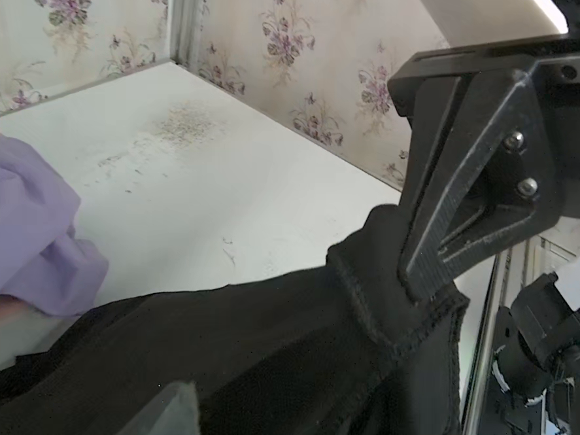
Distance of pixel column 514, row 48 relative to pixel column 420, row 210 in centimeters?

Straight line: 7.6 cm.

What's the depth of pixel column 571, row 311 in this frame in centimeters?

About 42.2 cm from the camera.

What is the distance between the camera and pixel column 65, row 323 in centimeters?

50.9 cm.

Any idea how far pixel column 552, row 91 is from pixel column 416, row 146 in centimeters?

Looks like 5.7 cm.

Can you estimate how far pixel column 65, row 323 is from pixel column 571, row 311 in centimeters?

50.8 cm or so.

Estimate depth: pixel column 420, row 210. Give it in centimeters.

14.5 cm, roughly.

What's the distance to pixel column 168, row 127 from the camera position in centimeters?

76.1 cm or so.

Give the depth of pixel column 514, row 48 relative to the camera. Give it in centimeters.

Looks like 15.5 cm.

